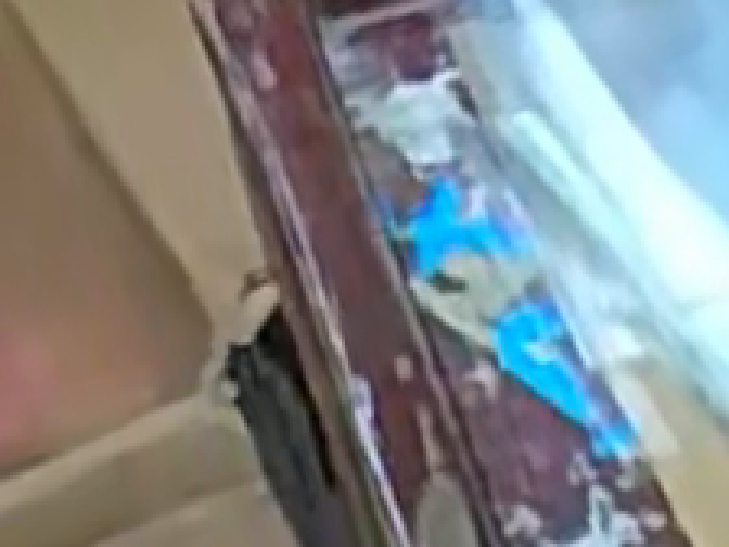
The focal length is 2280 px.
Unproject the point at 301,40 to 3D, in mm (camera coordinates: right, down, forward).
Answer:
(-15, -55, 540)

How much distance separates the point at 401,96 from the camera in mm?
541

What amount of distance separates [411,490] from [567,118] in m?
0.11

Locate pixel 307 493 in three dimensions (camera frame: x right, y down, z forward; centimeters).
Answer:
(-1.7, 6.6, 69.7)

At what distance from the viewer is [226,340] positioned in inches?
27.64

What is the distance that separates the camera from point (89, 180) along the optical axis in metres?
0.92

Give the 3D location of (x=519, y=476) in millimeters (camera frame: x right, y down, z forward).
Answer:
(31, 41, 458)

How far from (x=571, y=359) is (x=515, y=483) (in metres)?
0.04

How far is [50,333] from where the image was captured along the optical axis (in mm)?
946

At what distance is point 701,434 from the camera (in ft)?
1.49

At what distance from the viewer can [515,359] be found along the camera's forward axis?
0.48m

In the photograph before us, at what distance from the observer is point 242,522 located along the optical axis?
696mm

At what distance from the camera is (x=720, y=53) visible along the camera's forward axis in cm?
52.1

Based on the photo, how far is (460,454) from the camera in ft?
1.47
